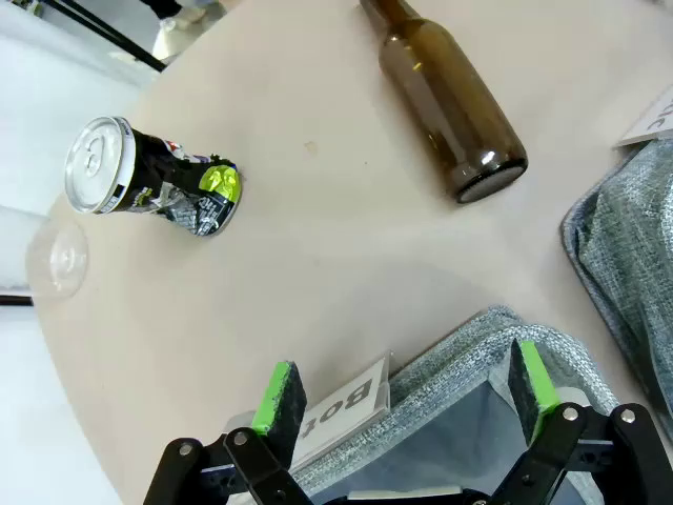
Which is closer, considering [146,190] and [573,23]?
[146,190]

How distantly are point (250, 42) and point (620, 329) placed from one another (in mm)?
372

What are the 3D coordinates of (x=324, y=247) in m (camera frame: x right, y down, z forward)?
(-0.009, -0.007, 0.263)

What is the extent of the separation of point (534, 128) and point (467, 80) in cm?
7.0

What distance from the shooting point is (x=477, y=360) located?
15.8 centimetres

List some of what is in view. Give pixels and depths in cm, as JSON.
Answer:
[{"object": "brown bottle", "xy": [452, 105], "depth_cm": 19.9}]

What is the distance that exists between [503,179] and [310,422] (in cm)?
19.0

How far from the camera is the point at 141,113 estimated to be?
1.087 feet

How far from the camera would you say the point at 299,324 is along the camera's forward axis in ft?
0.864

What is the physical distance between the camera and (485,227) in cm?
23.5

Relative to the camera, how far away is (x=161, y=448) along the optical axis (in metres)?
0.289

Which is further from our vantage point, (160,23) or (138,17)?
(160,23)

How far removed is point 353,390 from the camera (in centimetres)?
22.4

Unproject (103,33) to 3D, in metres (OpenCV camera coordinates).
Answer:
(-0.809, -0.780, 0.977)

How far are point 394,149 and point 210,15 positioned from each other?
5.536 feet

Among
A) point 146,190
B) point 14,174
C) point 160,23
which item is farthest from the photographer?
point 160,23

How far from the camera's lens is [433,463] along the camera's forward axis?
22.2 cm

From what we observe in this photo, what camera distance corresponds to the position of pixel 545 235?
8.78 inches
